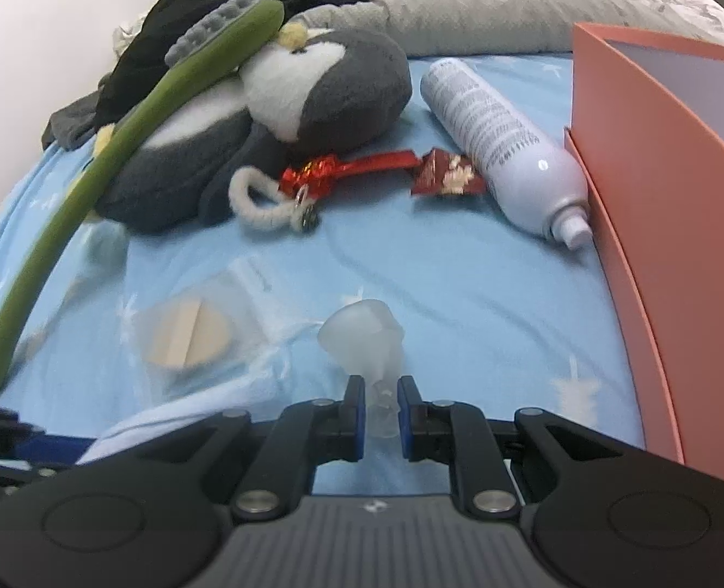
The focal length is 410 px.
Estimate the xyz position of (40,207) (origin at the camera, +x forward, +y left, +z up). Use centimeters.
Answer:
(47.4, 50.6, 13.2)

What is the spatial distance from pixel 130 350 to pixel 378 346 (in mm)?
181

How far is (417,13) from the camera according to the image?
0.42 metres

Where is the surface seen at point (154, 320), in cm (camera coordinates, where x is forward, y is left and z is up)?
(25.1, 14.2, -1.8)

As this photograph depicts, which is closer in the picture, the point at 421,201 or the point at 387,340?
the point at 387,340

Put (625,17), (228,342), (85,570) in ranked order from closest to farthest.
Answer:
(85,570) → (228,342) → (625,17)

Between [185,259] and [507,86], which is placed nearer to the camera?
[185,259]

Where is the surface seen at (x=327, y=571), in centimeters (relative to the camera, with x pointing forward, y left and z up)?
(4.3, 0.5, -3.6)

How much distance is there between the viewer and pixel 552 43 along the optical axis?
0.41 meters

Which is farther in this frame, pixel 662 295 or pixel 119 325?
pixel 119 325

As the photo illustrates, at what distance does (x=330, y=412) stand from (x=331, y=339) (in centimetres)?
6.6

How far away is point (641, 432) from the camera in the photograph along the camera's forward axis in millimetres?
144

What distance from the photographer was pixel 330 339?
0.543 feet

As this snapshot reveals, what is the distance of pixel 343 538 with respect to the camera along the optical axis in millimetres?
49

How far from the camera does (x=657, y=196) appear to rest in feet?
0.44

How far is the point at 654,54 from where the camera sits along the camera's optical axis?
19.0 cm

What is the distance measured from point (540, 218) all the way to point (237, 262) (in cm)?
20.2

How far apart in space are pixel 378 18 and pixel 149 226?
14.96 inches

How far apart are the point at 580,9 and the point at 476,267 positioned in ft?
1.43

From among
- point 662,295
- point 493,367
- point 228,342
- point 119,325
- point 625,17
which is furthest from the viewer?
point 625,17

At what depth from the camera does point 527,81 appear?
14.91 inches

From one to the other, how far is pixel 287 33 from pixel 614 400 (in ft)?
1.14

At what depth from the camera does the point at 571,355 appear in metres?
0.18
